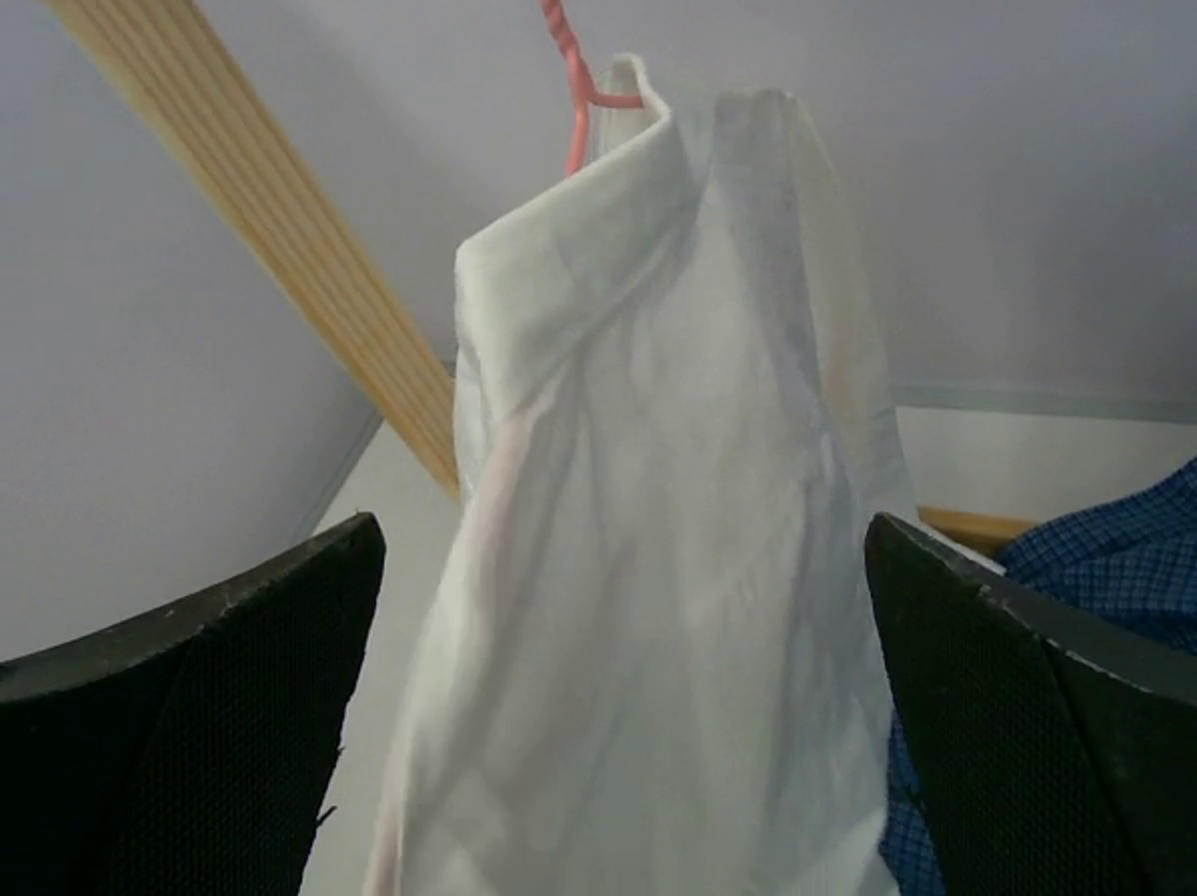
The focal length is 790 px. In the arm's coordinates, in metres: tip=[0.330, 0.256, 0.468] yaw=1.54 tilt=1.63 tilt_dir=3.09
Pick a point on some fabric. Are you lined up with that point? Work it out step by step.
Fabric: pixel (647, 701)
Where the gripper would land if lowered straight down: (775, 821)
Error right in the image ≈ -0.025 m
Error up in the image ≈ 0.015 m
Image right, in the arm's axes = (cos(yaw), sin(yaw)) = (cos(1.54), sin(1.54)) = (0.031, 1.000)
Image up, in the arm's axes = (-sin(yaw), cos(yaw)) = (-1.000, 0.031)
Move = error right × image right + error up × image up = -0.025 × (0.031, 1.000) + 0.015 × (-1.000, 0.031) = (-0.016, -0.025) m
Goal = tip + move = (0.330, 0.256) + (-0.016, -0.025) = (0.314, 0.231) m
Length of the move = √((-0.016)² + (-0.025)²) = 0.030 m
Lined up (within 0.02 m)? 0.030 ≥ 0.02, so no
